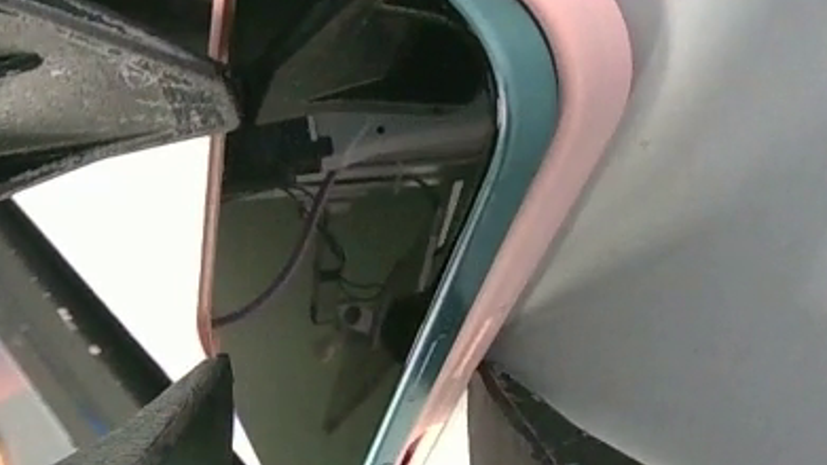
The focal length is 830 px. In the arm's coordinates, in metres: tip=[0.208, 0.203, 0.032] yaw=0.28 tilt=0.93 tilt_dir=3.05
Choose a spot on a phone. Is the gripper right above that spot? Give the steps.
Phone: pixel (324, 189)
Spot straight below the gripper: (349, 371)
Error right in the image: about -0.006 m
Error up in the image: about 0.035 m
Image right, in the arm's axes = (cos(yaw), sin(yaw)) = (cos(0.28), sin(0.28)) = (0.961, 0.276)
Image up, in the arm's axes = (-sin(yaw), cos(yaw)) = (-0.276, 0.961)
Move = error right * image right + error up * image up = -0.006 * (0.961, 0.276) + 0.035 * (-0.276, 0.961) = (-0.015, 0.032) m
Target = tip + move = (0.208, 0.203) + (-0.015, 0.032) = (0.193, 0.235) m
Distance to move = sqrt((-0.015)^2 + 0.032^2) = 0.035 m
Lined up (within 0.02 m)? 0.035 >= 0.02, so no
